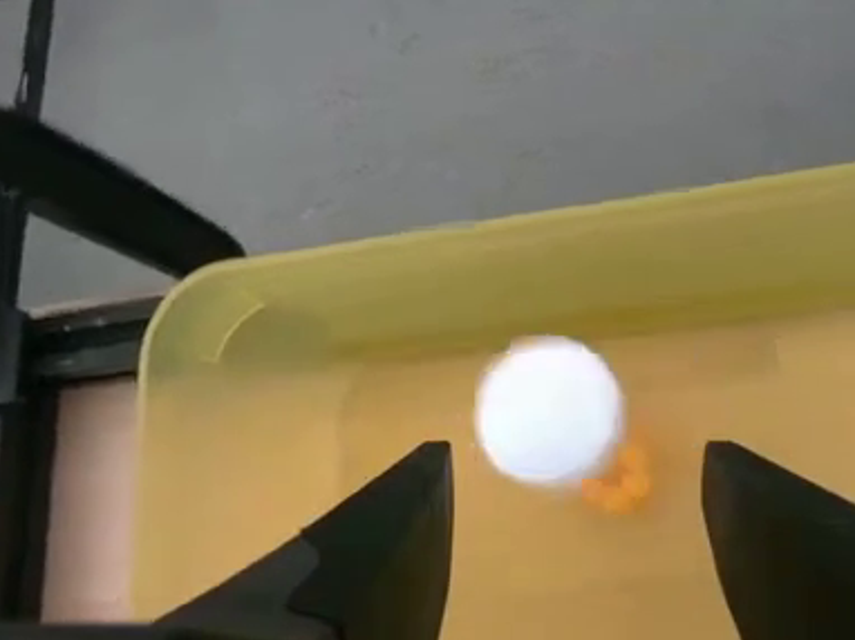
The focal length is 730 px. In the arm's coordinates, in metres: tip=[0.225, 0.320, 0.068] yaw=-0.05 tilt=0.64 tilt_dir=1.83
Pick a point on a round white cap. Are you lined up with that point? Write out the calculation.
Round white cap: pixel (547, 399)
Spot straight below the gripper: (592, 483)
Offset right in the image ≈ -0.007 m
Offset up in the image ≈ 0.014 m
Image right, in the arm's axes = (cos(yaw), sin(yaw)) = (cos(-0.05), sin(-0.05)) = (0.999, -0.050)
Image up, in the arm's axes = (-sin(yaw), cos(yaw)) = (0.050, 0.999)
Move = offset right × image right + offset up × image up = -0.007 × (0.999, -0.050) + 0.014 × (0.050, 0.999) = (-0.006, 0.014) m
New position = tip + move = (0.225, 0.320) + (-0.006, 0.014) = (0.219, 0.334) m
Length of the move = √((-0.006)² + 0.014²) = 0.015 m
Lined up (within 0.02 m)? 0.015 < 0.02, so yes
